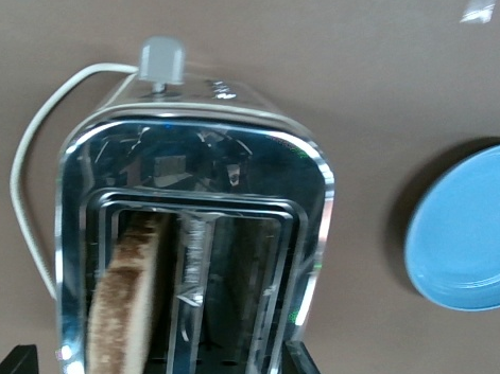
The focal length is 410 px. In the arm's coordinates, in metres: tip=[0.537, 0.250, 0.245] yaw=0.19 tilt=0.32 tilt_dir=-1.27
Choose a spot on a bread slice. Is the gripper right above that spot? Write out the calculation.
Bread slice: pixel (127, 298)
Where the gripper would land: (165, 247)
Gap right in the image ≈ -0.018 m
Gap up in the image ≈ -0.002 m
Image right, in the arm's axes = (cos(yaw), sin(yaw)) = (cos(0.19), sin(0.19)) = (0.982, 0.189)
Image up, in the arm's axes = (-sin(yaw), cos(yaw)) = (-0.189, 0.982)
Move = gap right * image right + gap up * image up = -0.018 * (0.982, 0.189) + (-0.002) * (-0.189, 0.982) = (-0.017, -0.005) m
Target = tip + move = (0.537, 0.250) + (-0.017, -0.005) = (0.520, 0.245) m
Length of the move = sqrt((-0.017)^2 + (-0.005)^2) = 0.018 m
Lined up (within 0.02 m)? 0.018 < 0.02, so yes
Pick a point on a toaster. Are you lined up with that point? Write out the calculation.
Toaster: pixel (191, 147)
Where the gripper would land: (165, 247)
Gap right in the image ≈ 0.016 m
Gap up in the image ≈ 0.064 m
Image right, in the arm's axes = (cos(yaw), sin(yaw)) = (cos(0.19), sin(0.19)) = (0.982, 0.189)
Image up, in the arm's axes = (-sin(yaw), cos(yaw)) = (-0.189, 0.982)
Move = gap right * image right + gap up * image up = 0.016 * (0.982, 0.189) + 0.064 * (-0.189, 0.982) = (0.004, 0.066) m
Target = tip + move = (0.537, 0.250) + (0.004, 0.066) = (0.541, 0.316) m
Length of the move = sqrt(0.004^2 + 0.066^2) = 0.066 m
Lined up (within 0.02 m)? 0.066 >= 0.02, so no
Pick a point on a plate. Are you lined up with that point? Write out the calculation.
Plate: pixel (465, 239)
Where the gripper would land: (165, 247)
Gap right in the image ≈ 0.320 m
Gap up in the image ≈ -0.102 m
Image right, in the arm's axes = (cos(yaw), sin(yaw)) = (cos(0.19), sin(0.19)) = (0.982, 0.189)
Image up, in the arm's axes = (-sin(yaw), cos(yaw)) = (-0.189, 0.982)
Move = gap right * image right + gap up * image up = 0.320 * (0.982, 0.189) + (-0.102) * (-0.189, 0.982) = (0.334, -0.040) m
Target = tip + move = (0.537, 0.250) + (0.334, -0.040) = (0.871, 0.210) m
Length of the move = sqrt(0.334^2 + (-0.040)^2) = 0.336 m
Lined up (within 0.02 m)? 0.336 >= 0.02, so no
